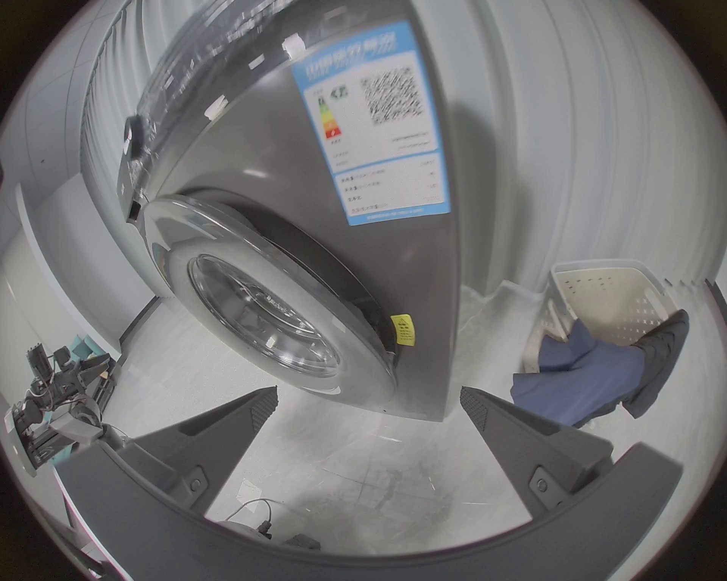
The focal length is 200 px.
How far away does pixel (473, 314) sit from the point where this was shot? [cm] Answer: 72.4
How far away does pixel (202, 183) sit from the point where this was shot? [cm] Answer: 14.0
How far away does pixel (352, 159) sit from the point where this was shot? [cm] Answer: 10.1
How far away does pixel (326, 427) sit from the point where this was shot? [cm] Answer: 56.6
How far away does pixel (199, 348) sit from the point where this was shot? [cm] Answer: 109.4
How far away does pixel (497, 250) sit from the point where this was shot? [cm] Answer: 60.3
